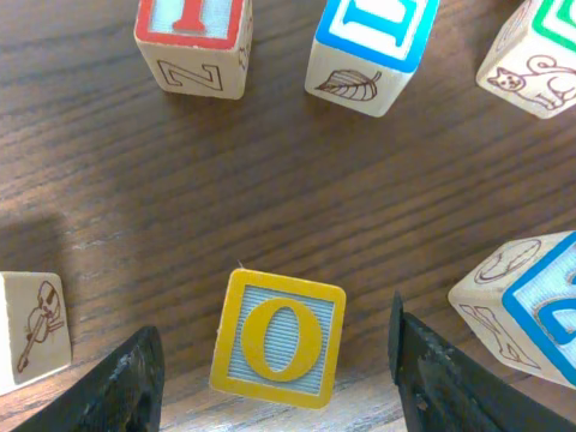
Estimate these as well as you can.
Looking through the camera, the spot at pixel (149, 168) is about 130 millimetres away.
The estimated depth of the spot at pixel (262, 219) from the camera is 129 millimetres.
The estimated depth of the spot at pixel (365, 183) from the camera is 134 millimetres.
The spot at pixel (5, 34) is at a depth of 134 millimetres.
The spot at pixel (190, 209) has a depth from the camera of 128 millimetres.
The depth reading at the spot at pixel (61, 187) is 127 millimetres.
